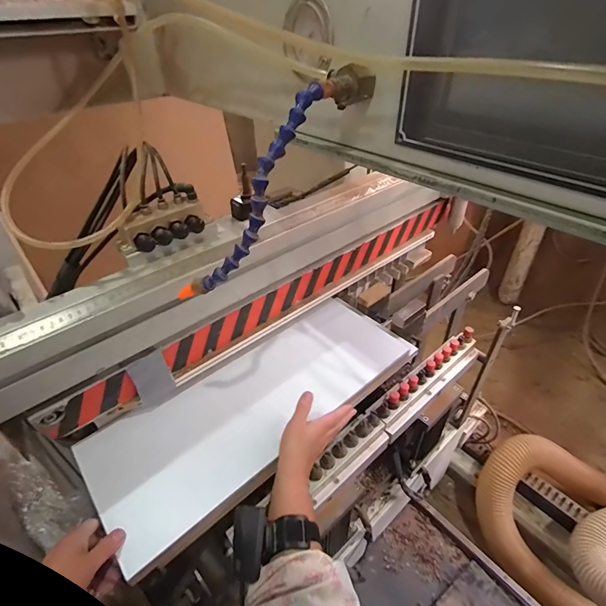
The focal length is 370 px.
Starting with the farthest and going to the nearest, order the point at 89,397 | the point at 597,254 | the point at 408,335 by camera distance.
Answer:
the point at 597,254, the point at 408,335, the point at 89,397

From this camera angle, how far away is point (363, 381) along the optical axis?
0.61m

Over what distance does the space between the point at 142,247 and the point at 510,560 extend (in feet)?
4.62

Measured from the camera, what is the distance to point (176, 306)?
0.53 metres

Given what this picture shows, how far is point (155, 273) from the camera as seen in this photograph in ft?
1.63

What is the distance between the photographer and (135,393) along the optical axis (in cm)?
54.6

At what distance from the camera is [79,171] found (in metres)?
0.84

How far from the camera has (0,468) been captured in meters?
1.06

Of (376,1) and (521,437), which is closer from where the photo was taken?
(376,1)

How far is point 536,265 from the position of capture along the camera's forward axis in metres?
1.99

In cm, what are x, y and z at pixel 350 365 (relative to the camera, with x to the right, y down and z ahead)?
(8.3, 10.9, 64.5)

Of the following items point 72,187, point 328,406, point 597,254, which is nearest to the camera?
point 328,406

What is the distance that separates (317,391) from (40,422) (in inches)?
15.08

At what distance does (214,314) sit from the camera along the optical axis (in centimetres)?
58.0

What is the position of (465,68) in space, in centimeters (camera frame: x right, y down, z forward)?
(11.3, -16.4, 25.7)

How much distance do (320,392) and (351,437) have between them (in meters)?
0.17

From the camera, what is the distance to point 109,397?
52.1 cm

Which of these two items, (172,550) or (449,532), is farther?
(449,532)

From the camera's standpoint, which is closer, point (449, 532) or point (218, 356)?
point (218, 356)

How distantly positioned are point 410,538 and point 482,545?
39.5 centimetres

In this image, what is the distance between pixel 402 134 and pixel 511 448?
1.28m

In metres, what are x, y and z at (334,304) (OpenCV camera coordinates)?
(0.068, 0.003, 0.779)

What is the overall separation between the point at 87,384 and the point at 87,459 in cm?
12.0
